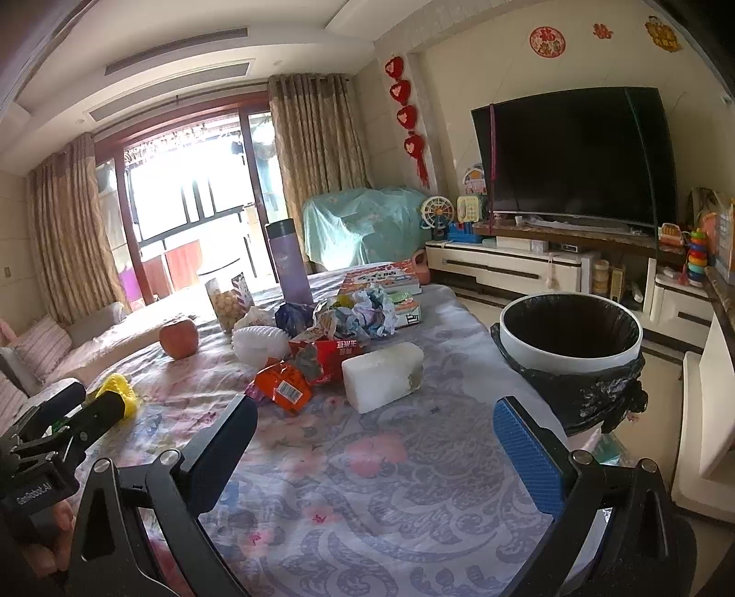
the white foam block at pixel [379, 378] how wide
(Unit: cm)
5.2 centimeters
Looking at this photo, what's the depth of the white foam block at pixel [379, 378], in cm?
25.4 centimeters
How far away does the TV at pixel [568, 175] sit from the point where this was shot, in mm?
1024 millimeters
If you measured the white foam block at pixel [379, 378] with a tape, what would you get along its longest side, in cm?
7.6 centimeters
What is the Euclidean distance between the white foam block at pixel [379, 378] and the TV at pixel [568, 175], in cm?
143.1 centimeters
